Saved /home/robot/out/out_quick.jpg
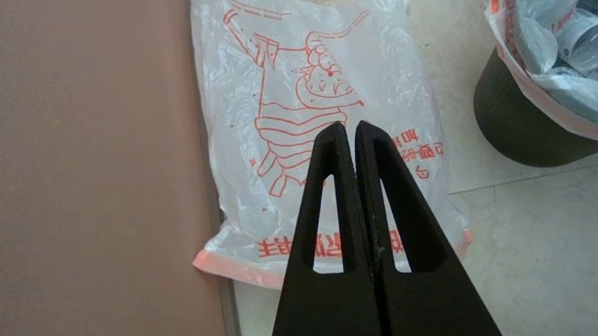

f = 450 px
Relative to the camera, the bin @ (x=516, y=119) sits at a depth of 603mm.
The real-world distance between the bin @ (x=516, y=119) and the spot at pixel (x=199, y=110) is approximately 430mm.
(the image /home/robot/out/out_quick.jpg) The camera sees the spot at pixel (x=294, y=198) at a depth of 566mm.
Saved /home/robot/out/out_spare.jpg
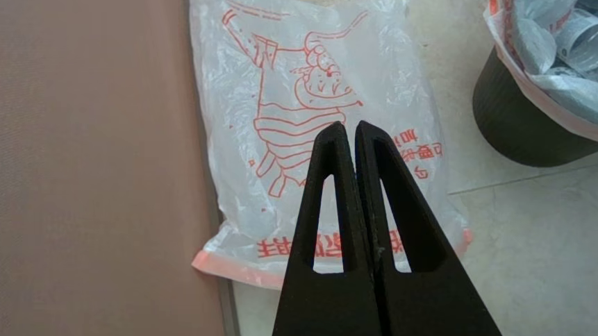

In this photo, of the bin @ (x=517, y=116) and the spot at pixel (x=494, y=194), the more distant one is the spot at pixel (x=494, y=194).
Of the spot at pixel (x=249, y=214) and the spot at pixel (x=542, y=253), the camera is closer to the spot at pixel (x=249, y=214).
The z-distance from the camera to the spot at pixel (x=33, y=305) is 314mm.
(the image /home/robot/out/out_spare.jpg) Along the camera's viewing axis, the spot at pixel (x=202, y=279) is 548mm out.
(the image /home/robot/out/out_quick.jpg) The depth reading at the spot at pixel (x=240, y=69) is 586mm.
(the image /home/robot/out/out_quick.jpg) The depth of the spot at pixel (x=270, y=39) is 678mm.
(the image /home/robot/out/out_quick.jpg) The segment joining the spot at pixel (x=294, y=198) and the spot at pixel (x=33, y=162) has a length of 300mm.
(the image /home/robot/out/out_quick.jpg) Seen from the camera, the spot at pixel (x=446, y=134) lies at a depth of 732mm.
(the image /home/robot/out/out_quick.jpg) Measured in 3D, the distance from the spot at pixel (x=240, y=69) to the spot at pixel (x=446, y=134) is 351mm.
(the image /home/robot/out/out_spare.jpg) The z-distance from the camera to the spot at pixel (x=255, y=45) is 607mm.
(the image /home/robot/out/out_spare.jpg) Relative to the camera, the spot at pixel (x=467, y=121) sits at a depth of 734mm.
